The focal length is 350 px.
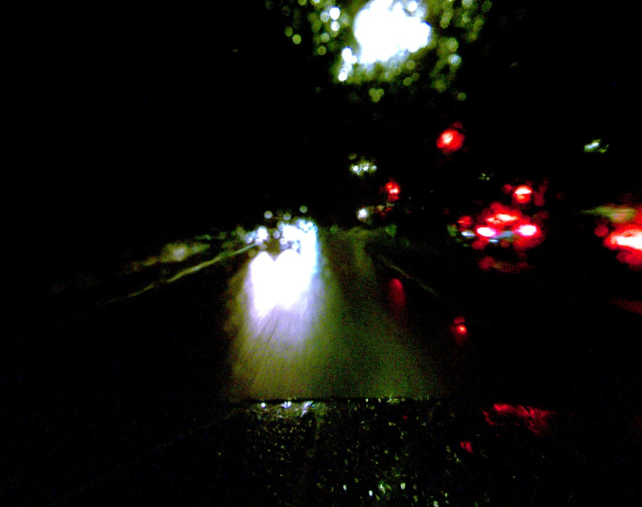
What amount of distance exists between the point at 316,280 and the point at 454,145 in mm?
16470

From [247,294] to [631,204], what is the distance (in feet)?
239

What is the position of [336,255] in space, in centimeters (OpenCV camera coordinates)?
(60, 5, 1514)

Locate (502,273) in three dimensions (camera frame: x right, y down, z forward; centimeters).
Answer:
(473, 53, 913)

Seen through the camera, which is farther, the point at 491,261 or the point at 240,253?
the point at 240,253

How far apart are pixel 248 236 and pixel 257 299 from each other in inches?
756

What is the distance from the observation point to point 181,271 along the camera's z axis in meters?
11.3

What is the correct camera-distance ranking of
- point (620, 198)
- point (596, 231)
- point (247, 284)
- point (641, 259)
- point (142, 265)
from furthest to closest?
point (620, 198) → point (142, 265) → point (247, 284) → point (596, 231) → point (641, 259)

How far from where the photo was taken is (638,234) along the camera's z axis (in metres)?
6.26

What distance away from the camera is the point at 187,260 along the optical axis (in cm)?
1373

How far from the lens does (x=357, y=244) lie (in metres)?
20.1

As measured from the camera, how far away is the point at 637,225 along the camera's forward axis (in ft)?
20.5

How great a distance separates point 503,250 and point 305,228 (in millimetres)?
24568

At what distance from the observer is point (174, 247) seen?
1302 centimetres

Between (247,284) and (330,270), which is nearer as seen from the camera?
(247,284)

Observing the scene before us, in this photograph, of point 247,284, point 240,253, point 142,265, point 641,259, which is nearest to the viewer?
point 641,259

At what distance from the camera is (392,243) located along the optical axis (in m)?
18.2

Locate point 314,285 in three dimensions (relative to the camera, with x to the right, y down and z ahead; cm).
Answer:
(-21, 80, 882)

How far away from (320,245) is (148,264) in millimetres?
11556

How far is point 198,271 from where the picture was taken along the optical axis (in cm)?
1217

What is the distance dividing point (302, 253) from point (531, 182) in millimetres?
16316

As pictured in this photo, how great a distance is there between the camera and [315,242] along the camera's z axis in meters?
24.0

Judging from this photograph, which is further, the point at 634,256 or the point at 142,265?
the point at 142,265
